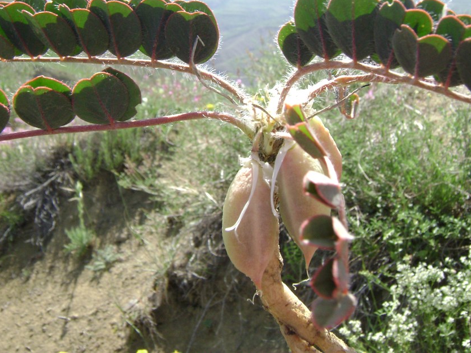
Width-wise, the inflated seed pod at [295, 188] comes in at 1.7 cm.
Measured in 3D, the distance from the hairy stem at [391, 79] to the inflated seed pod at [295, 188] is 3.8 cm.
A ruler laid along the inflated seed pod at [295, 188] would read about 4.0 cm.
